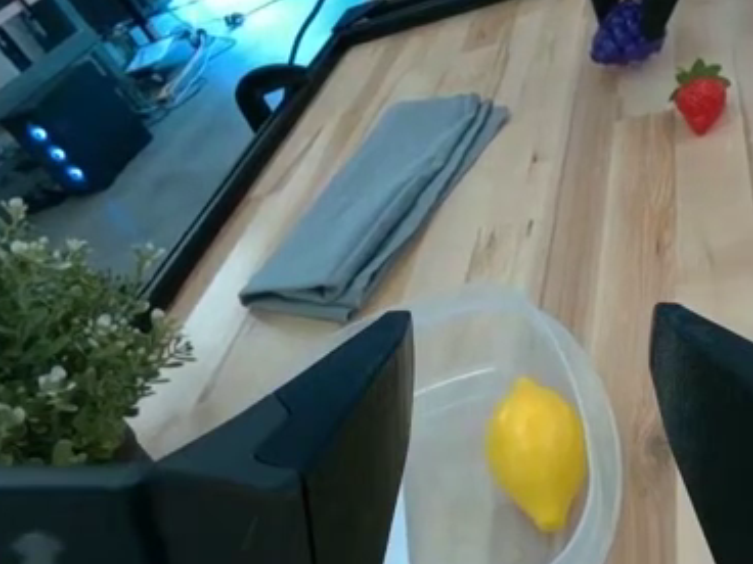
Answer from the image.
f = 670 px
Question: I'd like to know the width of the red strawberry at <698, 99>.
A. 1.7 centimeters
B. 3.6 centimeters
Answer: B

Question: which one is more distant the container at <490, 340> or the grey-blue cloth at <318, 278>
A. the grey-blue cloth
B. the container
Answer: A

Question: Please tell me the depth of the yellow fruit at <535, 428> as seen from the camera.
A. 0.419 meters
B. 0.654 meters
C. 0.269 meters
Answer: C

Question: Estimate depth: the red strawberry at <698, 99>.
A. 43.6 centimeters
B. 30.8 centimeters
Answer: A

